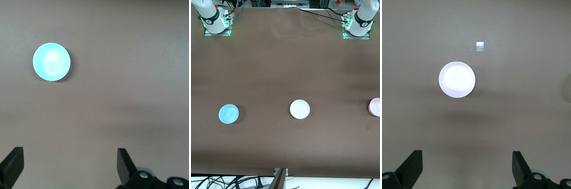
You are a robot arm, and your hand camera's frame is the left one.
What is the direct line distance between the blue bowl at (51, 62) and the spot at (23, 171)? The distance from the blue bowl at (51, 62) to the spot at (23, 171) is 43 cm.
What is the direct line distance between the spot at (164, 84) and the spot at (103, 100)? The distance from the spot at (164, 84) to the spot at (103, 100) is 22 cm.
What is the direct line distance between the spot at (181, 143) and the spot at (144, 131)? The distance from the spot at (181, 143) to the spot at (144, 131) is 15 cm.
What is the direct line distance between the spot at (45, 143) and the spot at (181, 51)? The distance from the spot at (45, 143) to the spot at (181, 51) is 58 cm.
How far does the camera sit from the blue bowl at (51, 62)? The camera is separated from the blue bowl at (51, 62) by 53 cm.
